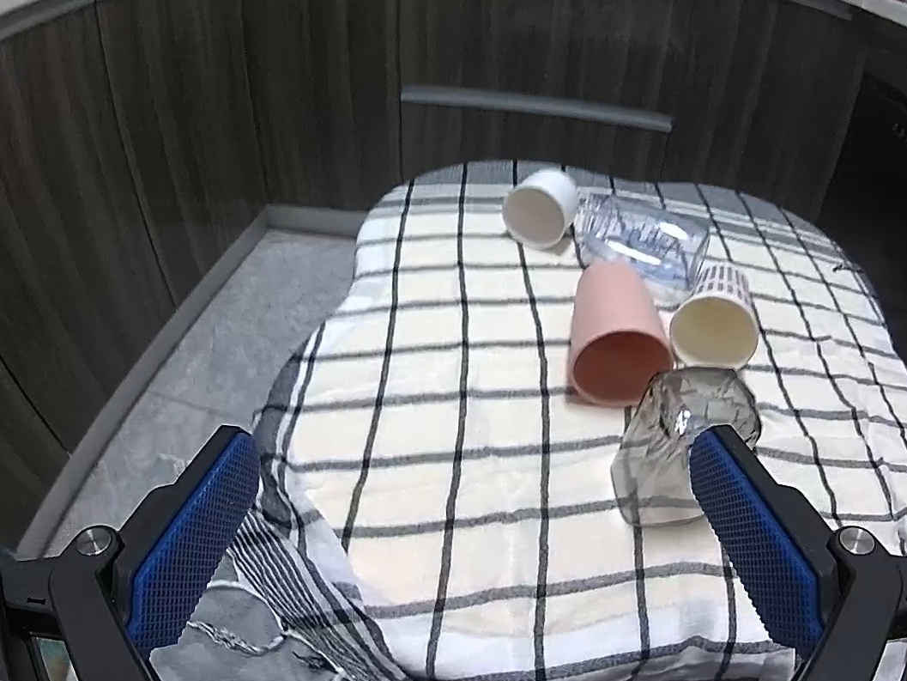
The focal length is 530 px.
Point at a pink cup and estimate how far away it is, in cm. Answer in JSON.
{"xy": [620, 347], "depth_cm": 37.2}
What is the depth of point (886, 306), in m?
0.744
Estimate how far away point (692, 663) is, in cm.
23.0
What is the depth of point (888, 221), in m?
0.756
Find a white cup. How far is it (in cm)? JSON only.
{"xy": [540, 207], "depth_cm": 50.9}
